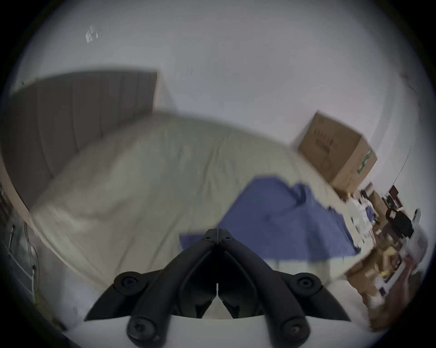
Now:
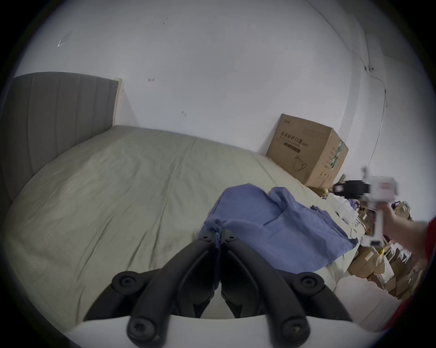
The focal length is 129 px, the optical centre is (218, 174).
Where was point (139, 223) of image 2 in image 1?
[184, 199]
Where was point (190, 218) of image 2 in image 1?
[223, 199]
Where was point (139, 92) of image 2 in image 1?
[177, 80]
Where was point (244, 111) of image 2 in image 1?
[280, 104]
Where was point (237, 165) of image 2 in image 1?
[268, 157]
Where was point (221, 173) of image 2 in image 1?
[253, 164]
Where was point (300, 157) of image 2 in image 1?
[329, 157]
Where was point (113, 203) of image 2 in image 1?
[161, 181]
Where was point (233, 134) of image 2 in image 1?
[267, 126]
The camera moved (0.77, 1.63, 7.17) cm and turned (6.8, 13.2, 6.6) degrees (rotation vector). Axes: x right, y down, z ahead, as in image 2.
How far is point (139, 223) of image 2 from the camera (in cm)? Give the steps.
In image 1: (184, 199)
Lens distortion: too large to triangulate
Depth by eye ≈ 22.3 cm
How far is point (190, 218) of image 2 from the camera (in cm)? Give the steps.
In image 1: (223, 199)
Lens distortion: small
With the camera's turn undone = (223, 199) rotated by (-6.8, -13.2, -6.6) degrees = (197, 217)
Shift in x = 197 - 190 = 7 px, too small to triangulate
Depth by eye ≈ 28.6 cm
